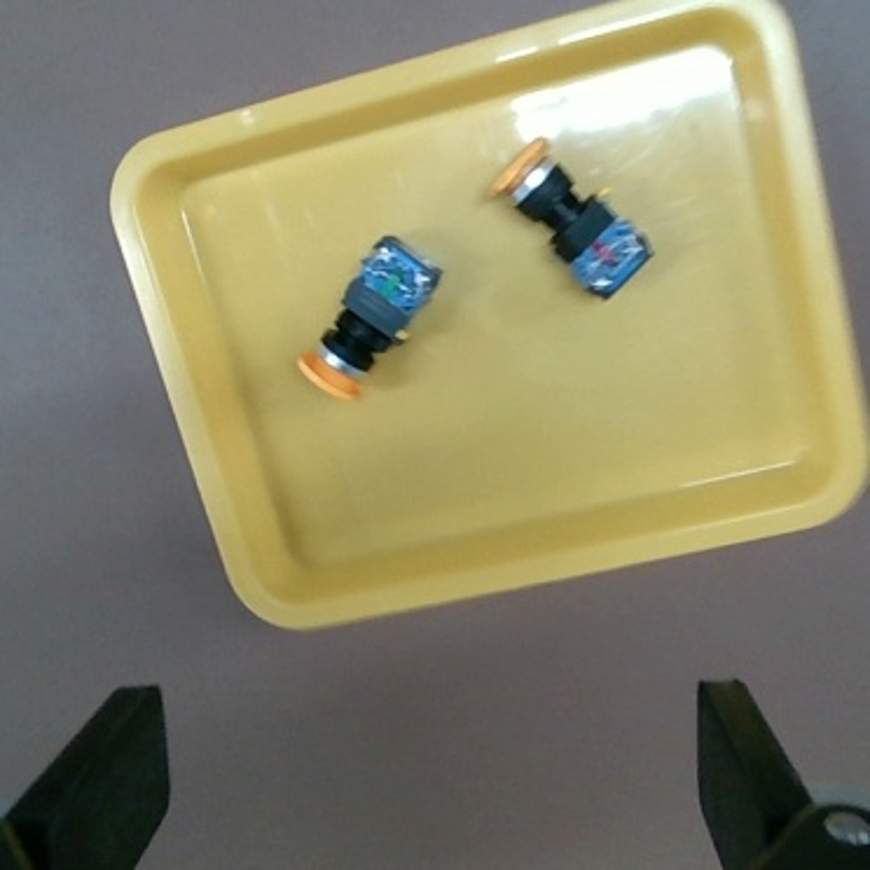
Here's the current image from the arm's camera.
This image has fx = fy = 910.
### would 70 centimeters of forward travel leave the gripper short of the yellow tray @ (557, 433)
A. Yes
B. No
B

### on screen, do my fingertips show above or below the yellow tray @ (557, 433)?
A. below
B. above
A

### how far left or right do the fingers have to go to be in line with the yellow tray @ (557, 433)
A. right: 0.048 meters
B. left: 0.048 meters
A

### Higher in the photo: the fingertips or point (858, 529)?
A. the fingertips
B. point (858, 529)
B

